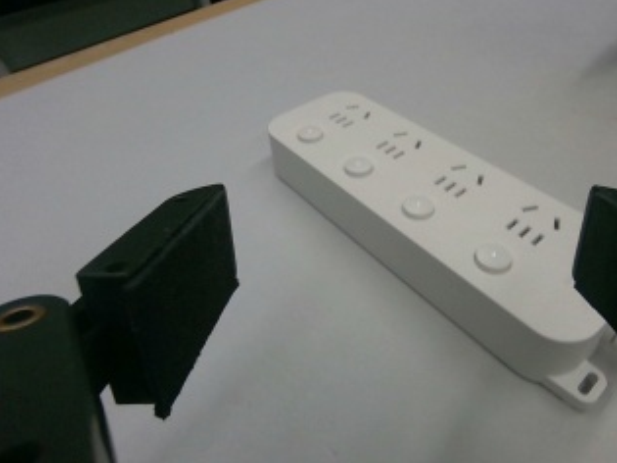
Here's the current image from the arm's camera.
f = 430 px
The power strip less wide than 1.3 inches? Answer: no
